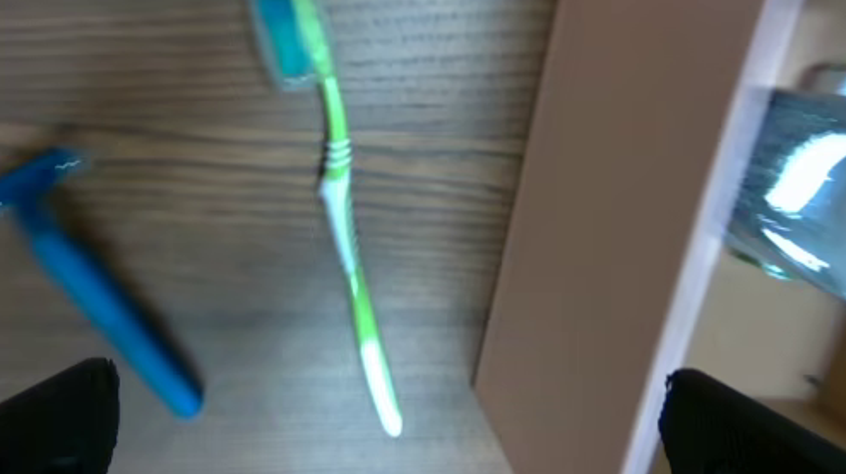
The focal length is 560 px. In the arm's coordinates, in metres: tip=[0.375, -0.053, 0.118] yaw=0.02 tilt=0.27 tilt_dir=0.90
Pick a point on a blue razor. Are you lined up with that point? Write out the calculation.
Blue razor: pixel (17, 190)
Spot straight below the gripper: (335, 200)
Offset right in the image ≈ -0.108 m
Offset up in the image ≈ 0.009 m
Image right, in the arm's axes = (cos(yaw), sin(yaw)) = (cos(0.02), sin(0.02)) = (1.000, 0.020)
Image up, in the arm's axes = (-sin(yaw), cos(yaw)) = (-0.020, 1.000)
Move = offset right · image right + offset up · image up = -0.108 · (1.000, 0.020) + 0.009 · (-0.020, 1.000) = (-0.108, 0.007) m
Target = tip + move = (0.375, -0.053) + (-0.108, 0.007) = (0.267, -0.046) m
Length of the move = √((-0.108)² + 0.007²) = 0.108 m
Lined up (within 0.02 m)? 0.108 ≥ 0.02, so no
